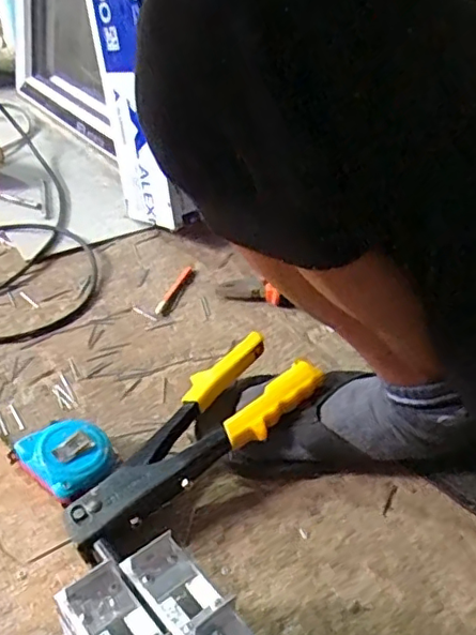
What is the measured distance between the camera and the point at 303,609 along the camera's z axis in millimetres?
448

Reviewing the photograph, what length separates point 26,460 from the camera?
493 millimetres

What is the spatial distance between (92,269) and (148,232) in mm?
96

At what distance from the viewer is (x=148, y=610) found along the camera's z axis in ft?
1.082

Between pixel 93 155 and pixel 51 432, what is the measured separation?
544mm

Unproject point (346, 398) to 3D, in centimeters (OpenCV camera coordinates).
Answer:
(9.0, 6.9, 52.4)

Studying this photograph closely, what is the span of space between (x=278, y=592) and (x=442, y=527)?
0.504 feet

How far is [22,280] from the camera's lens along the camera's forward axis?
2.327 feet

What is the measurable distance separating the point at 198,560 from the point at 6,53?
113.6 centimetres

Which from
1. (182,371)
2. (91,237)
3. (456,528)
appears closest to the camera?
(456,528)

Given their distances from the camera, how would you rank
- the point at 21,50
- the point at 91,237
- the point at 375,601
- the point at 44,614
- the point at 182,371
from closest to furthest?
the point at 44,614, the point at 375,601, the point at 182,371, the point at 91,237, the point at 21,50

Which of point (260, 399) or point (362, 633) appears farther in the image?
point (260, 399)

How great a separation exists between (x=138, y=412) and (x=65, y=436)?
8.9 cm

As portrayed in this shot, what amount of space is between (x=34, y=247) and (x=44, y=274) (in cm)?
4.7

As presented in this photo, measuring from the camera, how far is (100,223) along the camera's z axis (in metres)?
0.804

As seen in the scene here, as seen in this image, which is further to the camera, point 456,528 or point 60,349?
point 60,349

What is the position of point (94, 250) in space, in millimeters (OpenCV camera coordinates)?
(-178, -83, 767)

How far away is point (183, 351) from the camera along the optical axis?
65.0cm

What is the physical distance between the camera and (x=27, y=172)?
891 mm

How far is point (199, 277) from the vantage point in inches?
29.26

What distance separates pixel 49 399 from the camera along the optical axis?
0.582m

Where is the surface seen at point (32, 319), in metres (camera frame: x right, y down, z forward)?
(-0.223, 0.002, 0.663)
